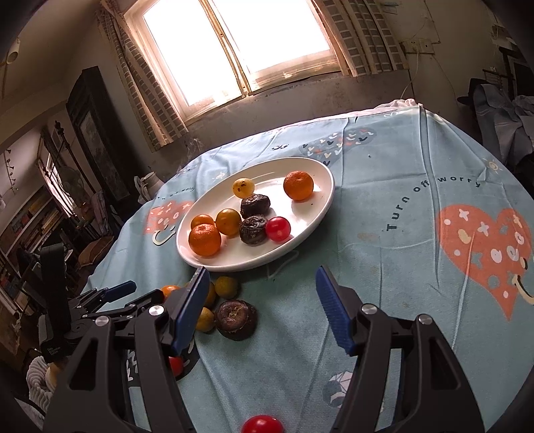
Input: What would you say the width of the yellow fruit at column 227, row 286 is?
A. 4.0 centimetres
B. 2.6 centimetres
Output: B
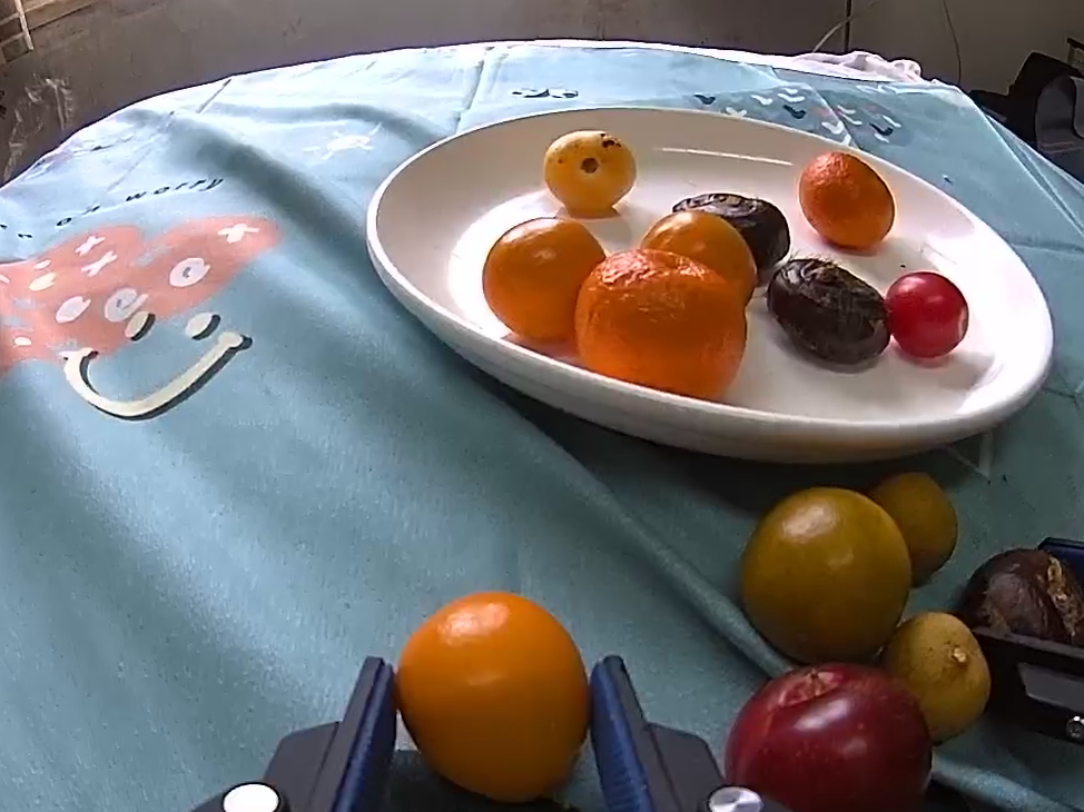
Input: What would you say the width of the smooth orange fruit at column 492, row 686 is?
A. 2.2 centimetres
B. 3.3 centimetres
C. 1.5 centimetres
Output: B
